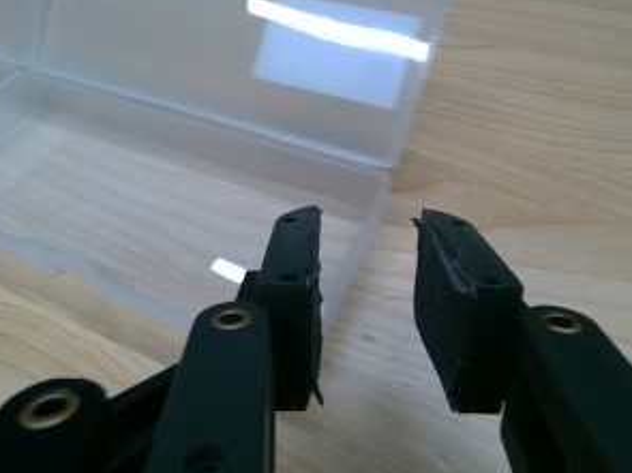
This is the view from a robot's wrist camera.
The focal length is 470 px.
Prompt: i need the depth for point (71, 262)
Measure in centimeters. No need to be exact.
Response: 16 centimeters.

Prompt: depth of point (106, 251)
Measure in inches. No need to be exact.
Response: 7 inches.

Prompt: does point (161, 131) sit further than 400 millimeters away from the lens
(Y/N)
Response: N.

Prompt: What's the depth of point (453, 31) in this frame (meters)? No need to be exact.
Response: 0.23 meters.

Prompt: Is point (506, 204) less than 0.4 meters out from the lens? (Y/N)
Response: Y.

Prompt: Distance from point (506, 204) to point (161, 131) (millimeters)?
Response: 144 millimeters.

